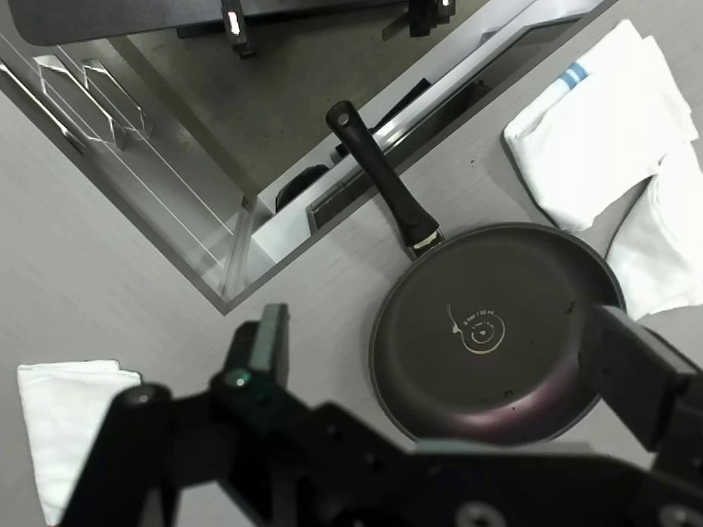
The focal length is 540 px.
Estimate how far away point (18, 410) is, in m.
0.695
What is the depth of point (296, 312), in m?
0.682
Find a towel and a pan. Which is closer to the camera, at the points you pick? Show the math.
Towel: pixel (590, 137), depth ≈ 61.3 cm
Pan: pixel (476, 335), depth ≈ 69.4 cm
Depths: 61.3 < 69.4
Answer: towel
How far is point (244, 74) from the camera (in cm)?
151.4
